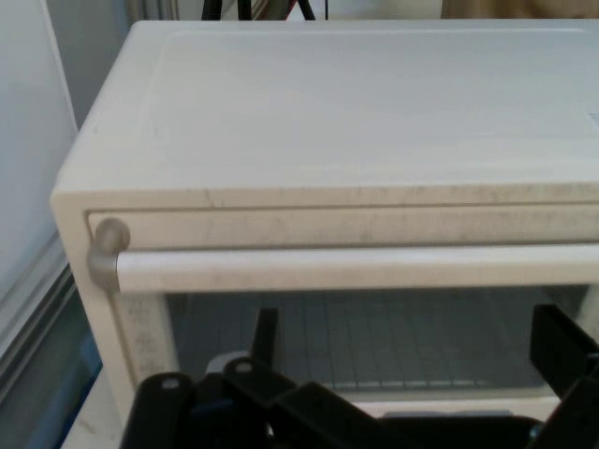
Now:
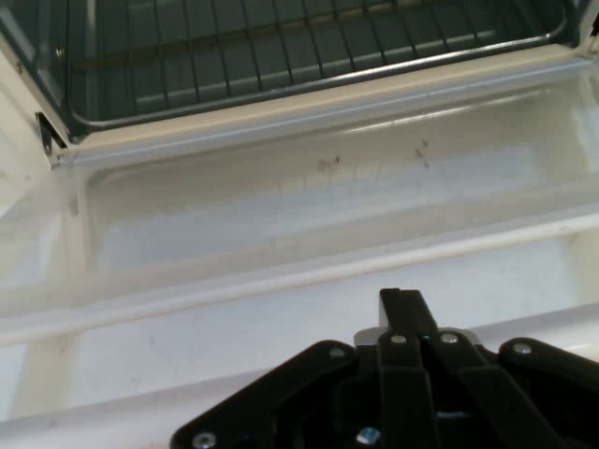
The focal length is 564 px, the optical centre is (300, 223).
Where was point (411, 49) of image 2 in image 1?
[428, 383]
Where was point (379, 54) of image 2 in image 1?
[403, 383]
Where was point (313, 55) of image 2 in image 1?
[352, 374]
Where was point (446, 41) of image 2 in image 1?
[455, 382]
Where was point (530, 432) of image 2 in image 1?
on the gripper
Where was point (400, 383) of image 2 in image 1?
on the gripper
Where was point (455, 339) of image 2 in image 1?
on the gripper
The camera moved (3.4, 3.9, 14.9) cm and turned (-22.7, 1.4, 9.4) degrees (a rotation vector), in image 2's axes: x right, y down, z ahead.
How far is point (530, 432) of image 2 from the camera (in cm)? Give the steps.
Match in image 1: it moves with the camera, so can't triangulate
Estimated depth ≈ 9.4 cm
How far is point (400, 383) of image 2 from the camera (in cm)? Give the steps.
Match in image 1: it moves with the camera, so can't triangulate
Estimated depth ≈ 10.9 cm
